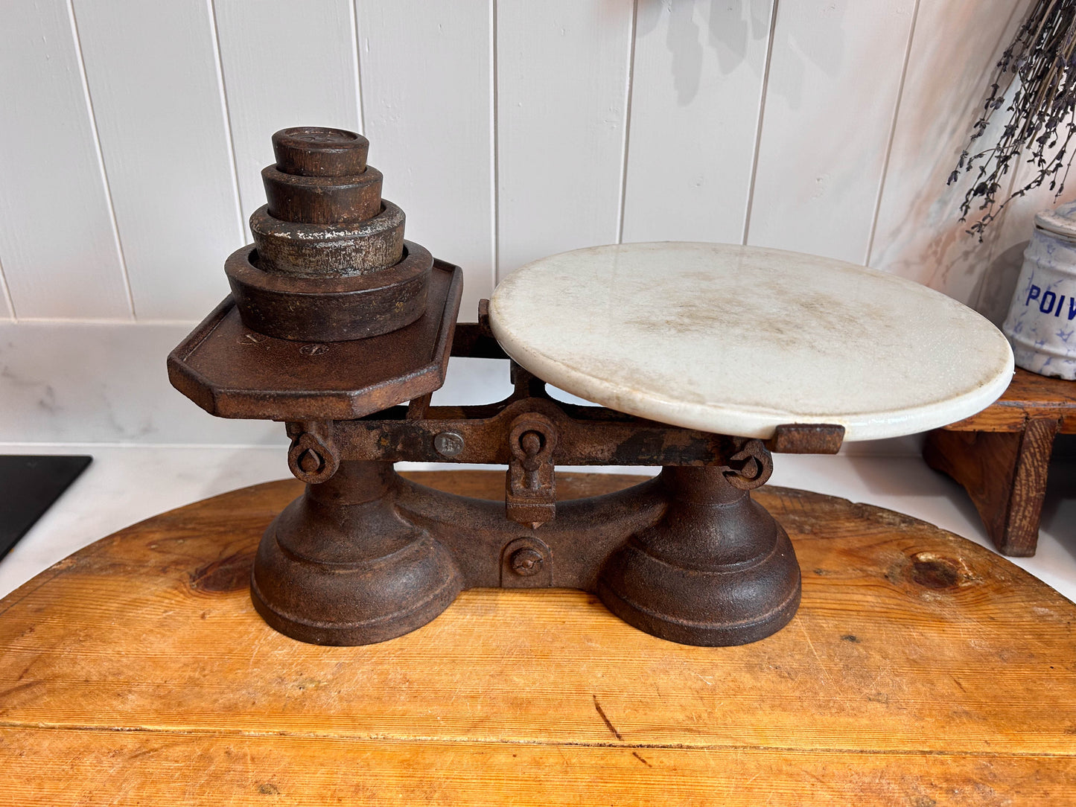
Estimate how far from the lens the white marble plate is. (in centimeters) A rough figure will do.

Maybe 62 cm.

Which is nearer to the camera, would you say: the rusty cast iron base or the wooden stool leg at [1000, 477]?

The rusty cast iron base is nearer.

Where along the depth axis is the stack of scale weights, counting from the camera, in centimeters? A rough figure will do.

63 cm from the camera.

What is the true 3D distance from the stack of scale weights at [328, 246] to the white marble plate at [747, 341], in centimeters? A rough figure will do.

The distance is about 22 cm.

